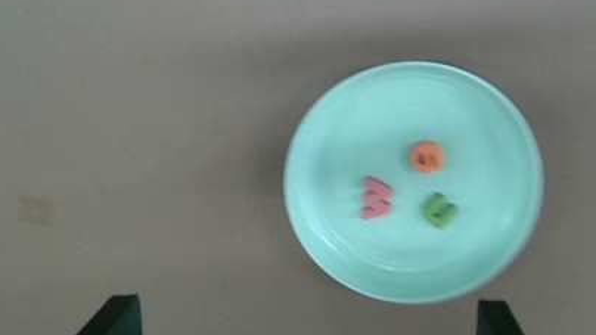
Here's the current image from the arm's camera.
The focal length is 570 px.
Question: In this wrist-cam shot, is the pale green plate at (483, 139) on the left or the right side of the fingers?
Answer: Right.

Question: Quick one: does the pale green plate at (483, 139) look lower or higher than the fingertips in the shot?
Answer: Higher.

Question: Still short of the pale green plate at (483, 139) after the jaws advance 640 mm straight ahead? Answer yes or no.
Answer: No.

